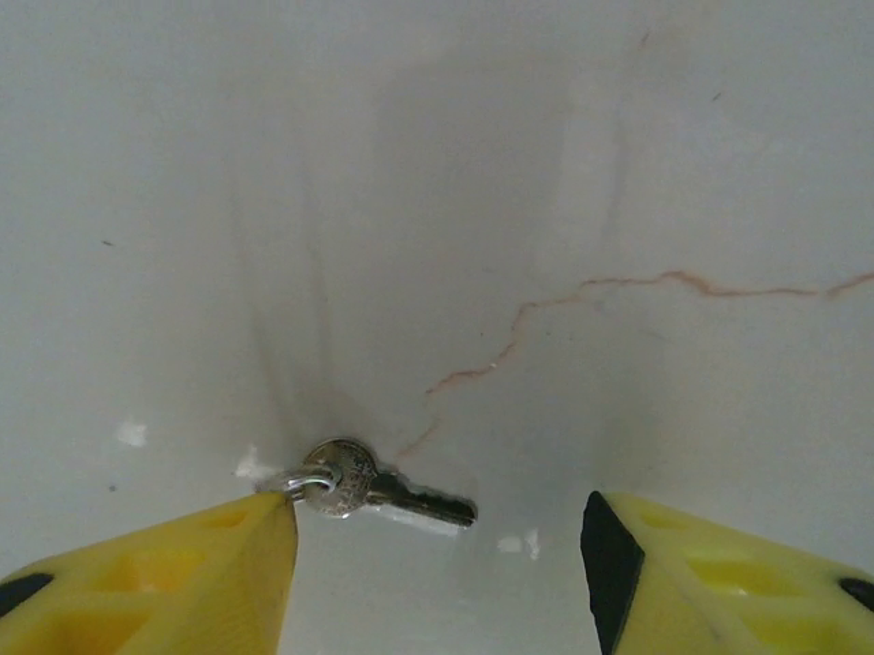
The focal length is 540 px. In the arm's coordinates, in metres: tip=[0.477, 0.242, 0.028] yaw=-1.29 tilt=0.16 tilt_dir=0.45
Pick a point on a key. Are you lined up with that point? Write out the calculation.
Key: pixel (369, 489)
Going straight down, the gripper lands at: (443, 491)
Gap right in the image ≈ -0.013 m
Gap up in the image ≈ 0.001 m
Image right, in the arm's axes = (cos(yaw), sin(yaw)) = (cos(-1.29), sin(-1.29)) = (0.277, -0.961)
Image up, in the arm's axes = (-sin(yaw), cos(yaw)) = (0.961, 0.277)
Move = gap right * image right + gap up * image up = -0.013 * (0.277, -0.961) + 0.001 * (0.961, 0.277) = (-0.003, 0.013) m
Target = tip + move = (0.477, 0.242) + (-0.003, 0.013) = (0.474, 0.255) m
Length of the move = sqrt((-0.003)^2 + 0.013^2) = 0.013 m
Lined up (within 0.02 m)? 0.013 < 0.02, so yes
